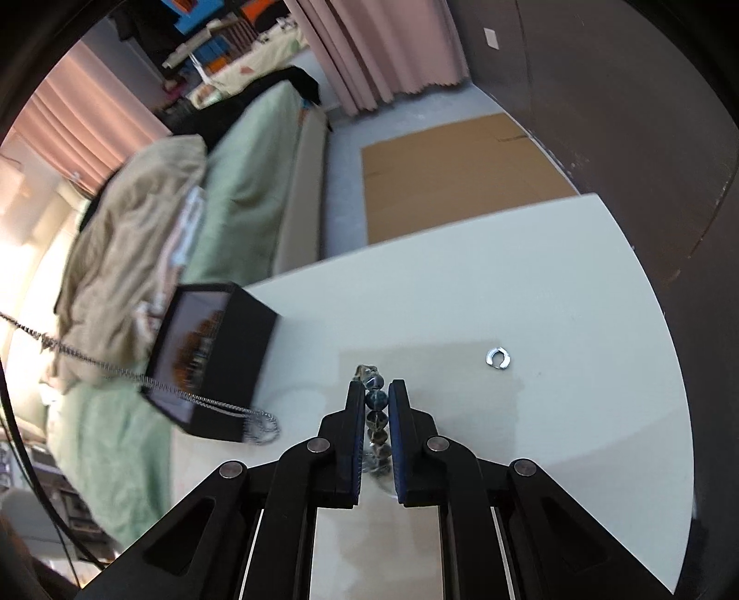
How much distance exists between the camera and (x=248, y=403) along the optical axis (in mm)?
213

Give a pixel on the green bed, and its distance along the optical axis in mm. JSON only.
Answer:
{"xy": [250, 176], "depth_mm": 514}

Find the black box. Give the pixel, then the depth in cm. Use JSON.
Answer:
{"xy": [236, 342], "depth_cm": 20.0}

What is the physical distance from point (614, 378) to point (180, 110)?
80.50 inches

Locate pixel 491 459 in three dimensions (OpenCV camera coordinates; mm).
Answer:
(67, 81, 138)

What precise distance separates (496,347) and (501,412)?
0.04 m

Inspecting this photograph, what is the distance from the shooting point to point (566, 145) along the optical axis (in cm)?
59.0

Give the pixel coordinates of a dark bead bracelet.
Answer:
(374,399)

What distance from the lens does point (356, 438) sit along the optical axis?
82 millimetres

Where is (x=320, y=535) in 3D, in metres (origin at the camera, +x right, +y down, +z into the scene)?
(-0.036, 0.149, 0.151)

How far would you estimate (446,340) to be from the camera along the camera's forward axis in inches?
7.04

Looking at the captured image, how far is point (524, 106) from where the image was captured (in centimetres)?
71.9

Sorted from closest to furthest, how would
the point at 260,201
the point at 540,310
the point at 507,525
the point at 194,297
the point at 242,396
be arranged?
1. the point at 507,525
2. the point at 540,310
3. the point at 242,396
4. the point at 194,297
5. the point at 260,201

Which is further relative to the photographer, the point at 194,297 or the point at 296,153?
the point at 296,153

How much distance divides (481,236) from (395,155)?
99.5cm

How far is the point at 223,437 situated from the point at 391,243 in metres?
0.21

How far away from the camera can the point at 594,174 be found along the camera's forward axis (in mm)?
518

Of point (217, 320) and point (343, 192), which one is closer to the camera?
point (217, 320)

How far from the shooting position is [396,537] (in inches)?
5.36

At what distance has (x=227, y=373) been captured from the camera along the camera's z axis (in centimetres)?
19.3

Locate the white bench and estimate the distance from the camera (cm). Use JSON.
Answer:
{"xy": [531, 296], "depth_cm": 16.7}
